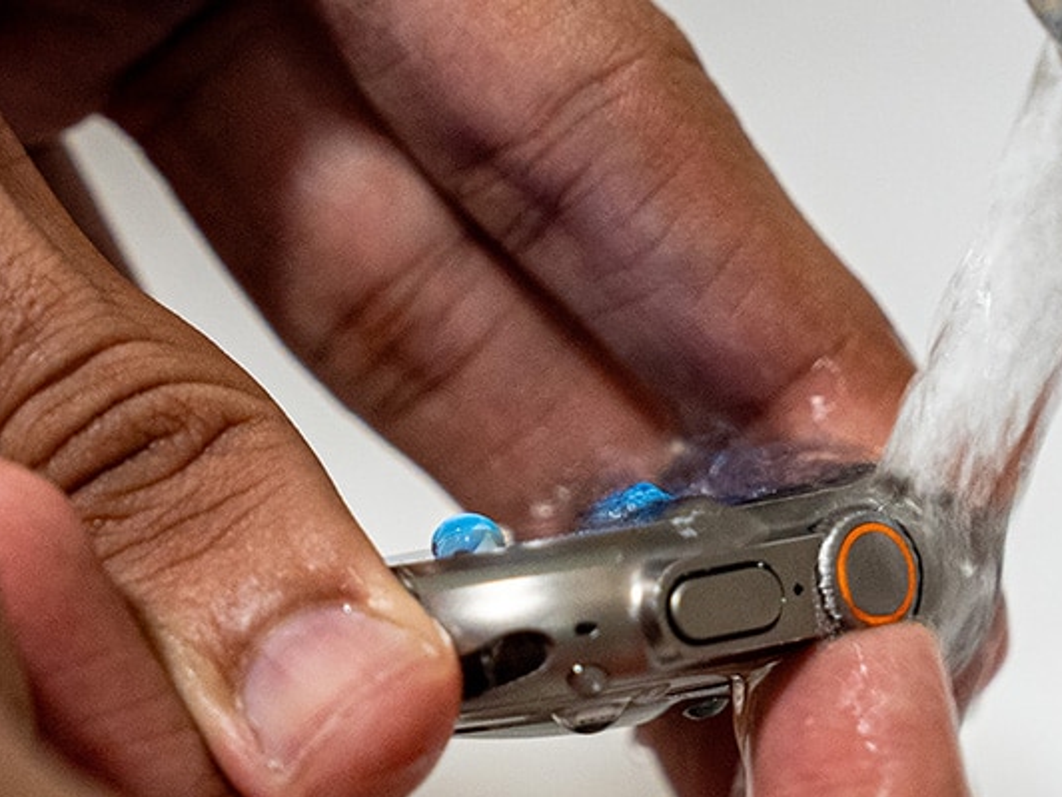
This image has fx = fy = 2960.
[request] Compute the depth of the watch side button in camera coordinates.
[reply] About 9.0 inches
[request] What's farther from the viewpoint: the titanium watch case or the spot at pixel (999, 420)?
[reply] The spot at pixel (999, 420)
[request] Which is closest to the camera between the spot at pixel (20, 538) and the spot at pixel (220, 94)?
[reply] The spot at pixel (20, 538)
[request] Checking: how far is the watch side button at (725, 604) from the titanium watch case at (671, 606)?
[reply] About 0.2 inches
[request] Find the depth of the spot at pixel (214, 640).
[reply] About 8.4 inches
